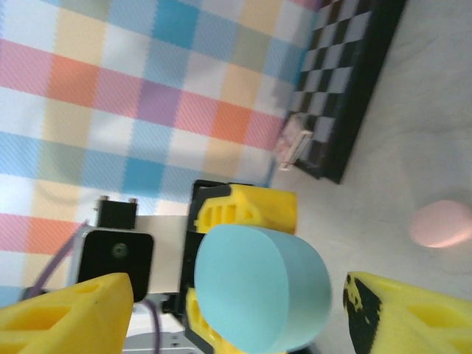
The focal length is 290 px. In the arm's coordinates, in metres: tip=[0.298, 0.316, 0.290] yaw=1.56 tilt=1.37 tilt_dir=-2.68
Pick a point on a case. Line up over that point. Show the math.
Case: pixel (262, 288)
Where the gripper would land: (256, 289)
Gap right in the image ≈ 0.002 m
Gap up in the image ≈ 0.000 m
Image right, in the arm's axes = (cos(yaw), sin(yaw)) = (cos(1.56), sin(1.56)) = (0.011, 1.000)
Image up, in the arm's axes = (-sin(yaw), cos(yaw)) = (-1.000, 0.011)
Move = gap right · image right + gap up · image up = 0.002 · (0.011, 1.000) + 0.000 · (-1.000, 0.011) = (0.000, 0.002) m
Goal = tip + move = (0.298, 0.316) + (0.000, 0.002) = (0.298, 0.318) m
Distance to move = √(0.000² + 0.002²) = 0.002 m
Already lined up (within 0.02 m)? 0.002 < 0.02, so yes
